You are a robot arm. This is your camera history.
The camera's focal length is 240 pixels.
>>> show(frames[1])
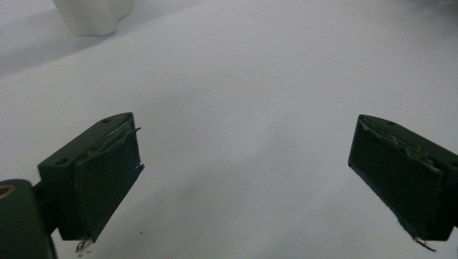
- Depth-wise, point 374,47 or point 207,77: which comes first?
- Point 207,77
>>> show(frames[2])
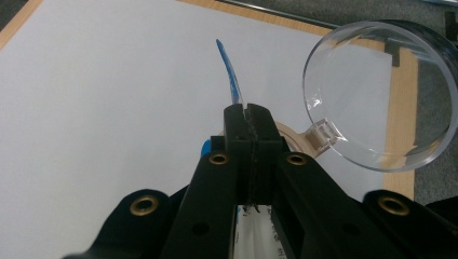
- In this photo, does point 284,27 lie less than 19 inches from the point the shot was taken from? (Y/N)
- Y
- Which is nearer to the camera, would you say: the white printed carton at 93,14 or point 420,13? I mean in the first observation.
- The white printed carton at 93,14
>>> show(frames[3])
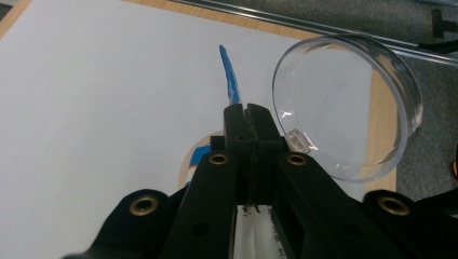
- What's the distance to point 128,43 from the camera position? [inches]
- 12.8 inches
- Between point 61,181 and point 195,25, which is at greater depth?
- Point 195,25
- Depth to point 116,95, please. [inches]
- 11.6 inches
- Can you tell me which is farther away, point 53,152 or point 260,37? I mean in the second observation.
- Point 260,37
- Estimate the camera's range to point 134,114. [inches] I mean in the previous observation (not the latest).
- 11.0 inches
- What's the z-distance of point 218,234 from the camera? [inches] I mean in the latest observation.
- 2.0 inches
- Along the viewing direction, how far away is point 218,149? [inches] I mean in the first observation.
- 5.7 inches
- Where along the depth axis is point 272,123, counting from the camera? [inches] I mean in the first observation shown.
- 6.3 inches
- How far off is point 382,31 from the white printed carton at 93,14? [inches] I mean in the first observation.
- 10.3 inches
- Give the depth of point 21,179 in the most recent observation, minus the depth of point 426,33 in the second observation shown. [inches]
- 6.5 inches
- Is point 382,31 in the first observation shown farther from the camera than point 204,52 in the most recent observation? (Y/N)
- N
